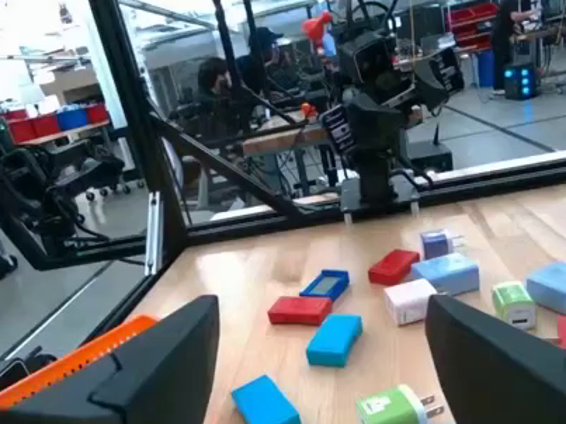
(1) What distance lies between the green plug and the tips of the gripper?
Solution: 21.5cm.
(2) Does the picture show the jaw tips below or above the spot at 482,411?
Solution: Above.
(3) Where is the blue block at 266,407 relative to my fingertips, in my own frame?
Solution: Left: 2.6cm, down: 19.1cm and forward: 18.6cm.
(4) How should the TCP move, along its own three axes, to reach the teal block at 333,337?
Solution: Right: 3.3cm, down: 17.8cm and forward: 26.5cm.
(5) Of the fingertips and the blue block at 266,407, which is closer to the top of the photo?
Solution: The fingertips.
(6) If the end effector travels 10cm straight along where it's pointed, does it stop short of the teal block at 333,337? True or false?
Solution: True.
